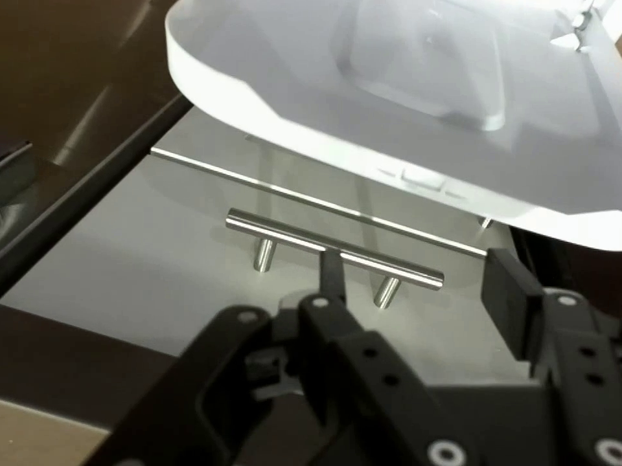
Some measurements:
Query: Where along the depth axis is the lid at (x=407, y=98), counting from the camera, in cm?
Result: about 27.5 centimetres
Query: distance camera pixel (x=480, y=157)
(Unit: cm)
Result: about 23.7 centimetres
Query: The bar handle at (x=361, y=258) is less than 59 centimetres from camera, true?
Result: yes
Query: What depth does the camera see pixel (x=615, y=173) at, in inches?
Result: about 9.8 inches
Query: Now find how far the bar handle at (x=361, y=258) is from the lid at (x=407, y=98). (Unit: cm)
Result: about 9.8 centimetres
